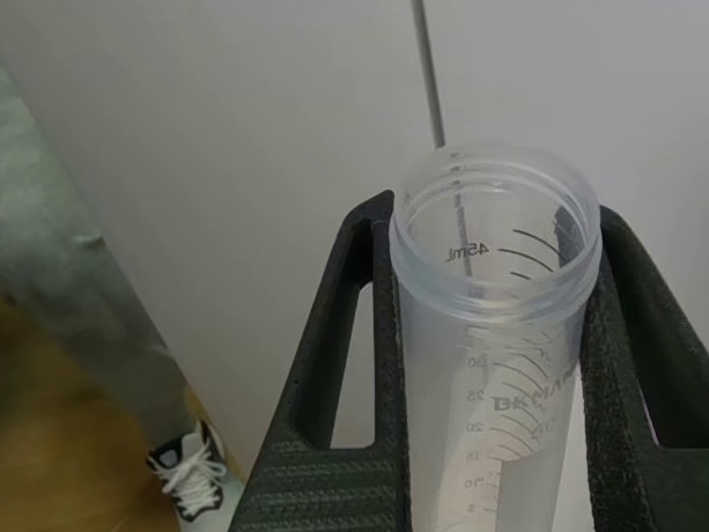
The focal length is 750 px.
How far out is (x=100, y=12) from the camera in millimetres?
459

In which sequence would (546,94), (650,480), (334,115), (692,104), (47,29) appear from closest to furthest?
(650,480), (692,104), (546,94), (334,115), (47,29)

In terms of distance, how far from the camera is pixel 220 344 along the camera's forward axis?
2.496 feet

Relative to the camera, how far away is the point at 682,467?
73 millimetres

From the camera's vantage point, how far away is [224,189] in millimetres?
520

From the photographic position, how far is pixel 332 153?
407mm

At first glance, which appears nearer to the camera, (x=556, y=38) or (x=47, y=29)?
(x=556, y=38)

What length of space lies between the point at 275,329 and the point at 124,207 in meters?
0.171

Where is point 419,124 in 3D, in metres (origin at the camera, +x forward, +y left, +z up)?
(0.343, -0.031, 0.066)

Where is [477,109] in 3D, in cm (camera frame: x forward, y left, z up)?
(31.5, -5.3, 6.7)

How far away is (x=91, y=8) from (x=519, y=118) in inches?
11.56

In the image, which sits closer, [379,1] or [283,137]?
[379,1]

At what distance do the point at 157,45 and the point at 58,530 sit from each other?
44.45 inches

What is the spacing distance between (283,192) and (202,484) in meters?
0.852

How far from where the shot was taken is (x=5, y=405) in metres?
1.585

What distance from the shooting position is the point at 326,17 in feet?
1.100

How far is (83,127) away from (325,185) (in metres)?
0.261

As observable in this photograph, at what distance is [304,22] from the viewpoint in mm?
346

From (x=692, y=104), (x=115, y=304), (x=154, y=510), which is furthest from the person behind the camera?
(x=154, y=510)

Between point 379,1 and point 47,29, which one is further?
point 47,29

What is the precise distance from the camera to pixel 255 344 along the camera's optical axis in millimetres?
698

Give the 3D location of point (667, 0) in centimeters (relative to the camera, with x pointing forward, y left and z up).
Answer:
(22.9, -10.1, 8.5)

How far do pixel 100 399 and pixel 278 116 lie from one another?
1245 mm
